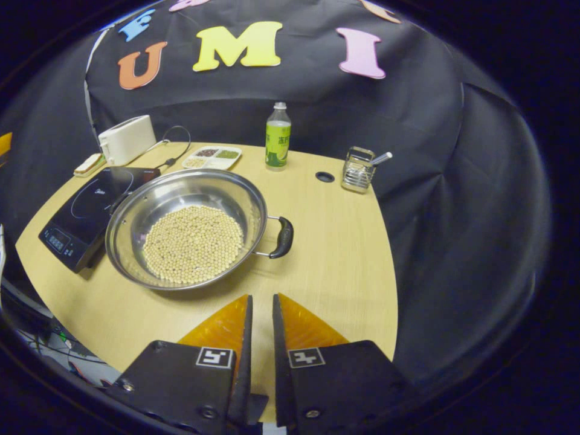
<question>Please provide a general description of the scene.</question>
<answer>A light wooden table stands before a dark fabric backdrop decorated with colourful letters. On the table are a metal pan holding many small, round, pale pieces, a flat black cooking appliance, a bottle, a divided tray and several other items. The two jaws of a gripper extend into view from the bottom of the image.</answer>
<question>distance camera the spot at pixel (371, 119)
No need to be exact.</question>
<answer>0.62 metres</answer>
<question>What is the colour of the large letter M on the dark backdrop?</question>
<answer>The letter M is yellow.</answer>
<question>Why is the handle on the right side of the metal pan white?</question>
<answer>That handle is black, not white.</answer>
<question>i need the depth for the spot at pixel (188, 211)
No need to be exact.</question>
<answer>0.35 metres</answer>
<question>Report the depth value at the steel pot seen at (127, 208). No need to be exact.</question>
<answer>0.27 metres</answer>
